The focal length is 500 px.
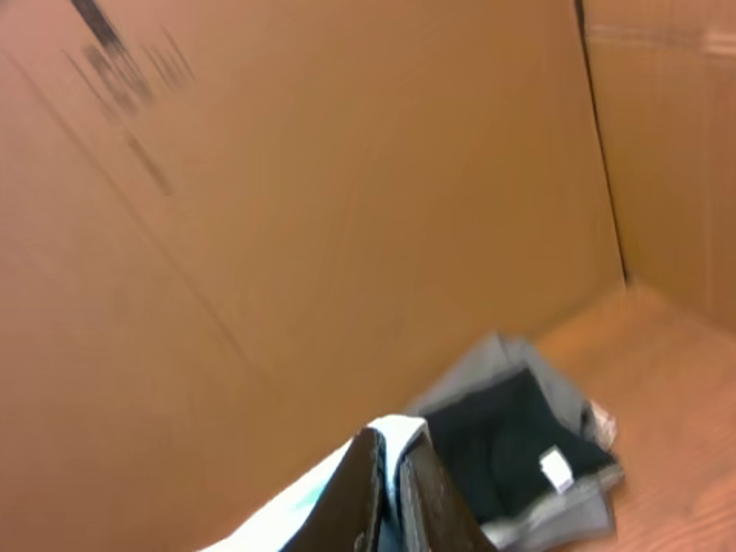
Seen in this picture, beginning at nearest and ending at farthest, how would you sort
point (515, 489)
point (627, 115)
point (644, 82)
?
point (515, 489)
point (644, 82)
point (627, 115)

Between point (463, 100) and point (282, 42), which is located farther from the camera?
point (463, 100)

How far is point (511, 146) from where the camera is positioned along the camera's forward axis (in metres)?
0.74

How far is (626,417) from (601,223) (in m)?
0.34

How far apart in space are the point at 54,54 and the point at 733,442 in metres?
0.93

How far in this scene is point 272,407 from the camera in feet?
2.67

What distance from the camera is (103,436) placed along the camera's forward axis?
74.1cm

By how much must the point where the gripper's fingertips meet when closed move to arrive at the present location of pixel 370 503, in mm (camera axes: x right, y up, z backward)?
(-4, 5, 30)

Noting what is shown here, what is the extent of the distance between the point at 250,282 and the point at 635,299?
0.68 meters

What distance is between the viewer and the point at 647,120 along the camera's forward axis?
26.82 inches

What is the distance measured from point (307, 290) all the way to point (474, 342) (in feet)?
1.10

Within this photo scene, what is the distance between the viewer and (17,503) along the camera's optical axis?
2.447 ft

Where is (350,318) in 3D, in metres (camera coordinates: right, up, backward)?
(-0.027, -0.067, -0.788)

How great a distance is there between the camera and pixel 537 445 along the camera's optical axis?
0.63 metres

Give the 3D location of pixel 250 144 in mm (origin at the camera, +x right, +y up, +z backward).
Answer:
(-146, 164, -628)

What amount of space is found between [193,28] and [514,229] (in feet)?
1.78

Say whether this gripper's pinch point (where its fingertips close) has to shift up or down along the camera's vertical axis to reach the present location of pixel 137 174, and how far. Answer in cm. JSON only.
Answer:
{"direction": "up", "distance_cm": 15.6}

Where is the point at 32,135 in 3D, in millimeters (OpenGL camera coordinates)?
(-364, 153, -552)

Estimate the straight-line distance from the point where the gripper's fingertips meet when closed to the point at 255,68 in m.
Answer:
0.59

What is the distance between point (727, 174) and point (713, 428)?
1.115 ft

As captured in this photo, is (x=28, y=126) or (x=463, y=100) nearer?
(x=28, y=126)

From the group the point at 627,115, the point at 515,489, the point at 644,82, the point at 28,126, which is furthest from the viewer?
the point at 627,115

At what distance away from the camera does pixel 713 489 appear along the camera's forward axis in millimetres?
594

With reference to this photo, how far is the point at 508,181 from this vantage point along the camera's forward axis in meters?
0.77

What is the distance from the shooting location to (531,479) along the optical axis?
23.63 inches

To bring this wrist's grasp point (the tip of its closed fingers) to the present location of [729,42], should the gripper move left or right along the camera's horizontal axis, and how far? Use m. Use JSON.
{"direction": "right", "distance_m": 0.390}

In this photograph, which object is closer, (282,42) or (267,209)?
(282,42)
